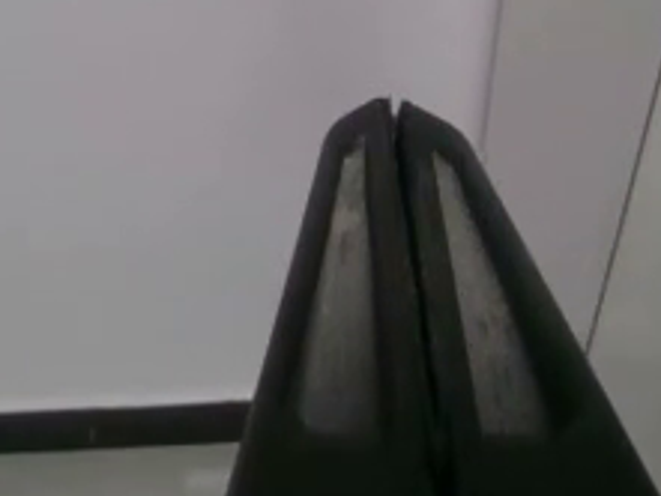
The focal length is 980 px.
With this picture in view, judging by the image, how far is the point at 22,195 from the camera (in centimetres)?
86.8

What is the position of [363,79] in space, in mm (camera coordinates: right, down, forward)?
(27, -140, 804)

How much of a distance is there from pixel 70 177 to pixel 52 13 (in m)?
0.17

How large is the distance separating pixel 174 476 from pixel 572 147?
67.4 centimetres

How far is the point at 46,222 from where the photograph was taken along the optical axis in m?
0.89

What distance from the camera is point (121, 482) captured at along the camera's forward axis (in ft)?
3.62

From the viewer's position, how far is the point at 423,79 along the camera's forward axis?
80.8cm

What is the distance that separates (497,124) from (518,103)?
0.07 m

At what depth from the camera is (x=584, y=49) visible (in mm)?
570

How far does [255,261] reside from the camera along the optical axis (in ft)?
3.11

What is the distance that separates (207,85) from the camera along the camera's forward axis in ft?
2.62

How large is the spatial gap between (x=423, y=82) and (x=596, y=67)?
27.4 cm

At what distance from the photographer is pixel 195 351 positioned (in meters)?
1.04

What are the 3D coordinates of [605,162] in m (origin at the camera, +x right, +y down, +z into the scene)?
(0.154, -0.048, 0.552)

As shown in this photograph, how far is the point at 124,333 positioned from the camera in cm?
101.0

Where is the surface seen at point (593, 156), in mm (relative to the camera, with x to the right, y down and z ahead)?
(151, -53, 568)
